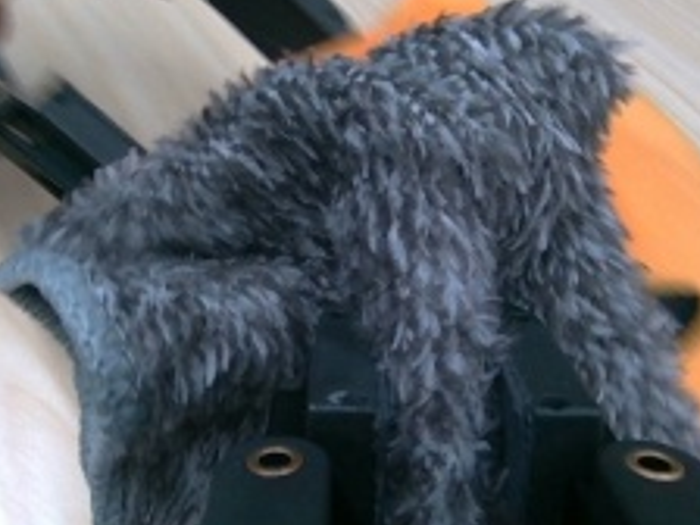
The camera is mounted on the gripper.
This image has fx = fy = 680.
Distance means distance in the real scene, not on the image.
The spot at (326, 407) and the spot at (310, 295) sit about 3 centimetres from each other.
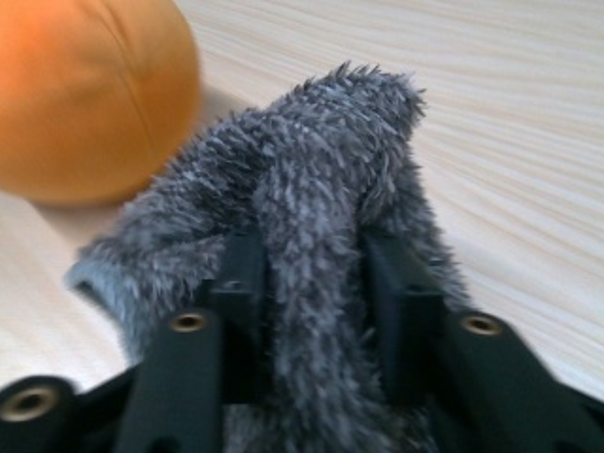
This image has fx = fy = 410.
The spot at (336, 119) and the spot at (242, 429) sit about 6 centimetres from each other.
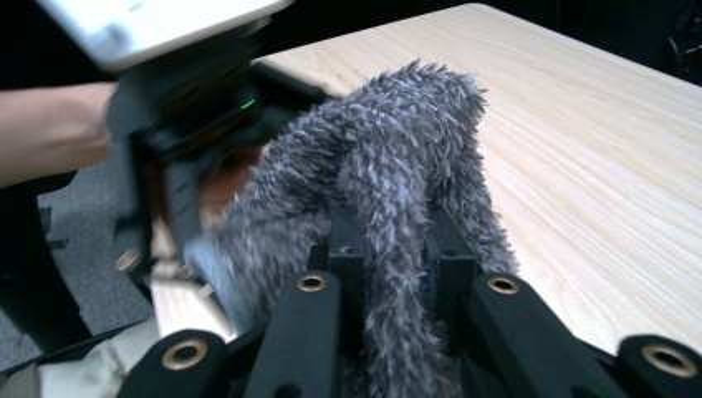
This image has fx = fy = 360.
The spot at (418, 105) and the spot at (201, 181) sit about 10 centimetres from each other.
